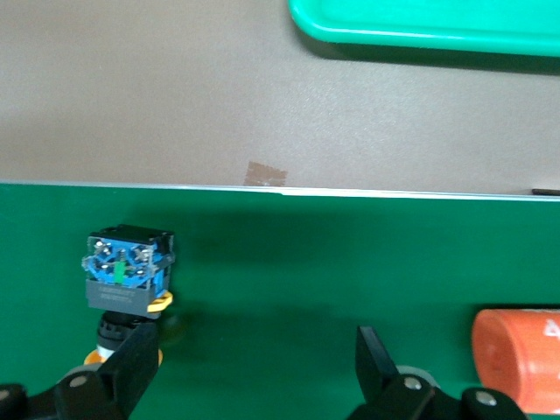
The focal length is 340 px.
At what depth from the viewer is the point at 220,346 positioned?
0.194 metres

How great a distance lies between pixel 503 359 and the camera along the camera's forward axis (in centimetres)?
15.7

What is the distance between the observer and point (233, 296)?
19.0 centimetres

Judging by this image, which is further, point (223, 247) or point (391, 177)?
point (391, 177)

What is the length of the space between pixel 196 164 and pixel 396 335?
17.8 cm

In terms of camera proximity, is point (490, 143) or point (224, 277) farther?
point (490, 143)

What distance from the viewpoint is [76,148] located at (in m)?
0.262

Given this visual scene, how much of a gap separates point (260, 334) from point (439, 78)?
0.207 m

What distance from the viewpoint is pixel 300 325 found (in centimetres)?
18.9

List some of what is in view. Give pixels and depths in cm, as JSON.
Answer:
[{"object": "yellow-capped button", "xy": [128, 272], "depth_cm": 17.1}]

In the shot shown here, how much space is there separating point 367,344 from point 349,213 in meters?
0.071

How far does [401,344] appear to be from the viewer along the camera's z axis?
0.185 meters

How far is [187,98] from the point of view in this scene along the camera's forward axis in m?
0.250

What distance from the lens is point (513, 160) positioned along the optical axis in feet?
0.771

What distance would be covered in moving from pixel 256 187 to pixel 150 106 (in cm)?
10.1

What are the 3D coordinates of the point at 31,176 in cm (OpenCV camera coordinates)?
(-20.1, -2.8, 26.8)

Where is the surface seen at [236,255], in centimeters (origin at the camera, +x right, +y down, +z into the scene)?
(-2.5, 2.5, 18.7)

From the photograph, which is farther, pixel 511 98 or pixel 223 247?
pixel 511 98
